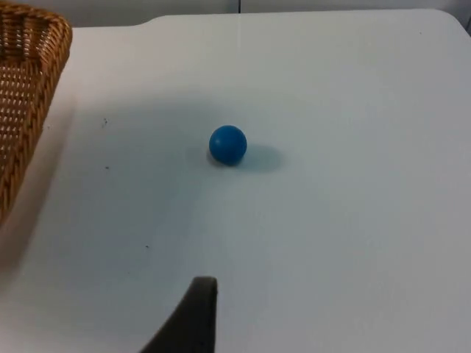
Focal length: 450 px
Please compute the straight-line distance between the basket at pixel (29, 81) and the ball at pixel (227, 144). I'd say 23.7 cm.
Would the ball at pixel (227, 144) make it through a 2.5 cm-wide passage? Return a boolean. false
